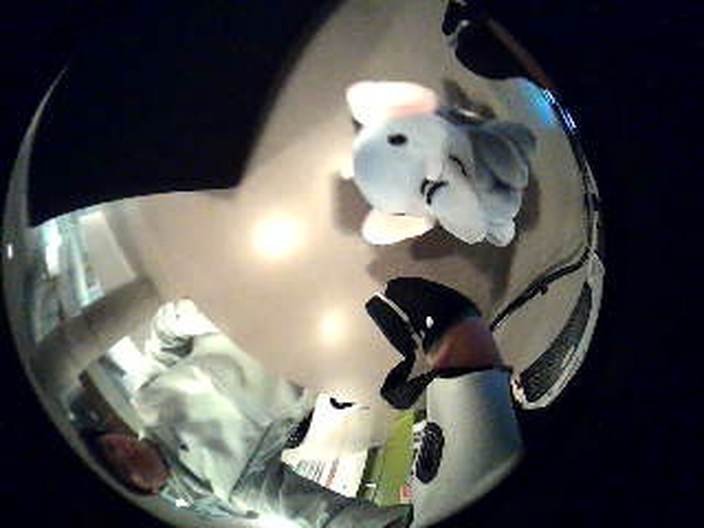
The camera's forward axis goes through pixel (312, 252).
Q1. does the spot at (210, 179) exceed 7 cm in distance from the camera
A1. Yes

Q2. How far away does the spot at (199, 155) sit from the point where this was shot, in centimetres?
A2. Roughly 7.6 cm from the viewpoint.

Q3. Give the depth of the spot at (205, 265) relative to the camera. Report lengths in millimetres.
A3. It's roughly 168 mm from the lens.

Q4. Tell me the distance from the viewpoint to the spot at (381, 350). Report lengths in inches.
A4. 5.3 in or so.

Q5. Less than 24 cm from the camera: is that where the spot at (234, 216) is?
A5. Yes

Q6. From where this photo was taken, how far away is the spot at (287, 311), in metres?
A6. 0.151 m from the camera.

